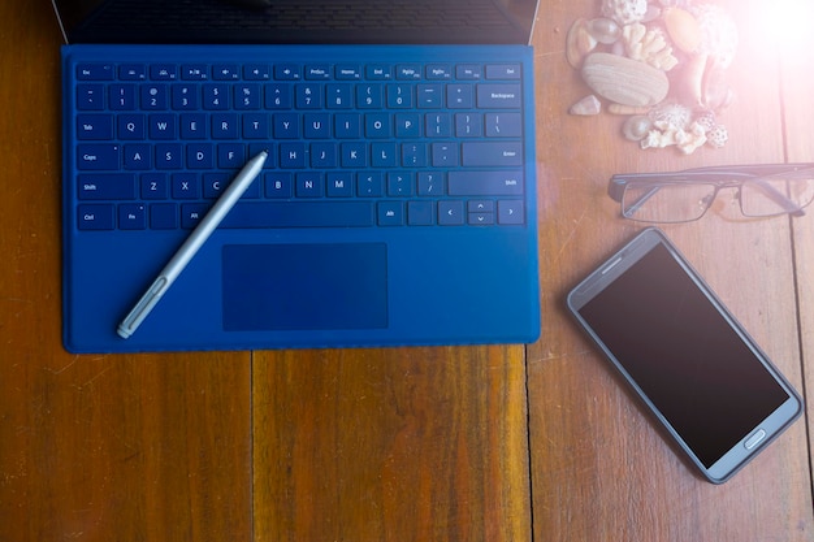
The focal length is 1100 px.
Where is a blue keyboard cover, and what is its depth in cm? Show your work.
Position in the image: (312, 186)
Edges: (63, 182), (535, 186)
Size in pixels = √((535 − 63)² + (186 − 182)²) = 472 px
Real size ≈ 28.9 cm
Depth = focal length × real size ÷ size in pixels = 1100 × 28.9 ÷ 472 = 67.4 cm
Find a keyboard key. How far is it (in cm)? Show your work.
Position in the image: (301, 215)
Edges: (224, 219), (372, 213)
Size in pixels = √((372 − 224)² + (219 − 213)²) = 148 px
Real size ≈ 9.1 cm
Depth = focal length × real size ÷ size in pixels = 1100 × 9.1 ÷ 148 = 67.6 cm
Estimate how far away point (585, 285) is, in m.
0.69
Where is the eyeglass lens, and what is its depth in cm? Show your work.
Position in the image: (666, 202)
Edges: (622, 204), (714, 198)
Size in pixels = √((714 − 622)² + (204 − 198)²) = 92 px
Real size ≈ 5.9 cm
Depth = focal length × real size ÷ size in pixels = 1100 × 5.9 ÷ 92 = 70.5 cm
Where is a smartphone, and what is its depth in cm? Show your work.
Position in the image: (684, 355)
Edges: (606, 261), (762, 449)
Size in pixels = √((762 − 606)² + (449 − 261)²) = 244 px
Real size ≈ 15.3 cm
Depth = focal length × real size ÷ size in pixels = 1100 × 15.3 ÷ 244 = 69.0 cm
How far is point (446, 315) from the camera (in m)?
0.68
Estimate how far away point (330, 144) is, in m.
0.67
